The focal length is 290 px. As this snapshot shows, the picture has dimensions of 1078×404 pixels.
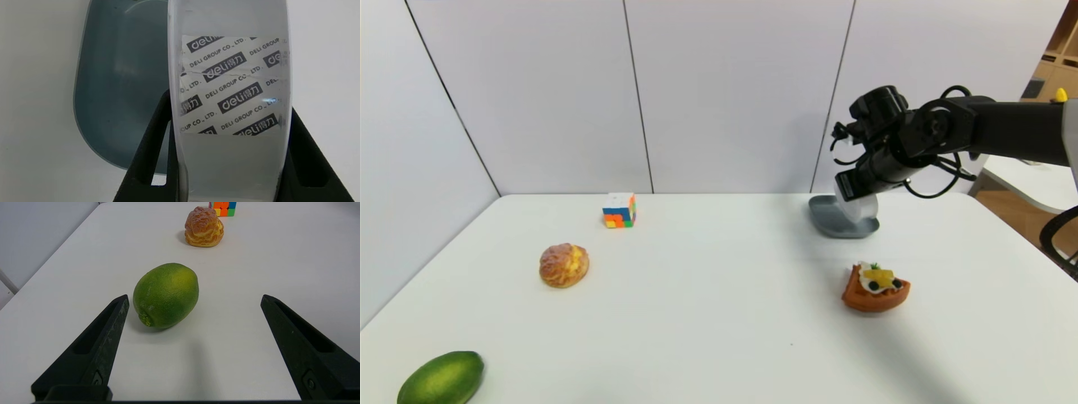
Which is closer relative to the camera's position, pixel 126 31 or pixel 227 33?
pixel 227 33

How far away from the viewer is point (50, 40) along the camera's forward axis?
0.197 meters

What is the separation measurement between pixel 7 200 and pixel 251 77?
0.188 meters

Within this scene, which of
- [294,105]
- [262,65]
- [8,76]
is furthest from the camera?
[294,105]

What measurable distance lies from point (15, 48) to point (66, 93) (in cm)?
4.2

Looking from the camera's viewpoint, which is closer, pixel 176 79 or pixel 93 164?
pixel 176 79

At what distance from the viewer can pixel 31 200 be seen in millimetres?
195

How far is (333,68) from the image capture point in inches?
9.47

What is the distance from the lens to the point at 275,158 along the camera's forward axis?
79mm

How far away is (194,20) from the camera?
0.086 metres

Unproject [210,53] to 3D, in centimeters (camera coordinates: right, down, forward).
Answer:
(0.8, -1.3, 8.1)

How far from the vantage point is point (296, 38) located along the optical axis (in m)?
0.234

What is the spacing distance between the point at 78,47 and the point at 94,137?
6.1 cm

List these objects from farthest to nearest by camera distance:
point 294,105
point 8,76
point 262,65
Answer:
point 294,105 > point 8,76 > point 262,65

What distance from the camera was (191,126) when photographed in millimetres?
80

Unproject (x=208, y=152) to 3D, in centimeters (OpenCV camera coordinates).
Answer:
(0.8, 1.5, 8.1)

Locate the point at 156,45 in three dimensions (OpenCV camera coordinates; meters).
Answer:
(-0.016, -0.039, 0.206)

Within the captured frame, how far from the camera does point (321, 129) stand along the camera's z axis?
239 mm

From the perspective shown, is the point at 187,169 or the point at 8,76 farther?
the point at 8,76

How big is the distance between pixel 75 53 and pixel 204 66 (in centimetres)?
14.3

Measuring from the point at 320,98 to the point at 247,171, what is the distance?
0.613 ft

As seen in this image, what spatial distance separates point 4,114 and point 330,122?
244 mm

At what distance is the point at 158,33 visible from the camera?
20.6 cm
